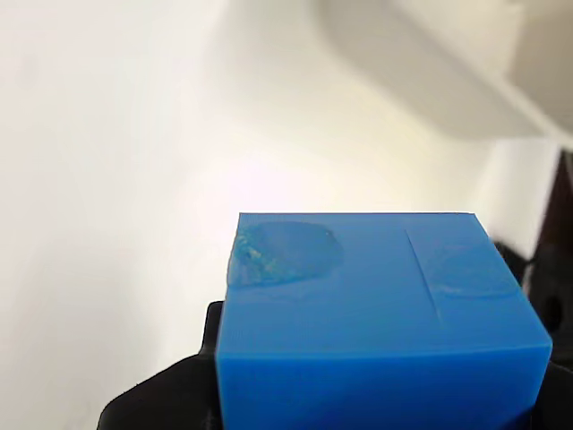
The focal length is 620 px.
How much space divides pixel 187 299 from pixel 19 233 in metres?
0.093

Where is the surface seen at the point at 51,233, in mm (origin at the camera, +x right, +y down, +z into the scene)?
(-122, 8, 276)

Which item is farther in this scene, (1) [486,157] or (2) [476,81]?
(1) [486,157]

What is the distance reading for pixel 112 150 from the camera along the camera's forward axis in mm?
292

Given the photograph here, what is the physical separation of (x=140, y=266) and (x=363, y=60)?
6.64 inches

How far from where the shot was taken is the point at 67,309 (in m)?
0.276

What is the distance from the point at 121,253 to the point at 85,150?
5.4 cm

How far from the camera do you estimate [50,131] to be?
0.915 ft

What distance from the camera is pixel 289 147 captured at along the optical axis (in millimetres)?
332

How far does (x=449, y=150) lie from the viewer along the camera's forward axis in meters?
0.377

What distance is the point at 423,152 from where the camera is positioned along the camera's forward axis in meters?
0.368

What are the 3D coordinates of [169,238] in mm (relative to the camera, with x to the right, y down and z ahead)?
(-66, 11, 301)

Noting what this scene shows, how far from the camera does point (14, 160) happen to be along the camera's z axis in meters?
0.270

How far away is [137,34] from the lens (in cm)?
30.1

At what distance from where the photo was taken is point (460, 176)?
37.9 cm

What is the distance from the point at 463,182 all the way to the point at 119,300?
221mm

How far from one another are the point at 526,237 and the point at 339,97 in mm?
165

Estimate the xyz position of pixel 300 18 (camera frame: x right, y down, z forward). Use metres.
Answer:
(-0.002, -0.115, 0.342)

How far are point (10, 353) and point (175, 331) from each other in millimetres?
88
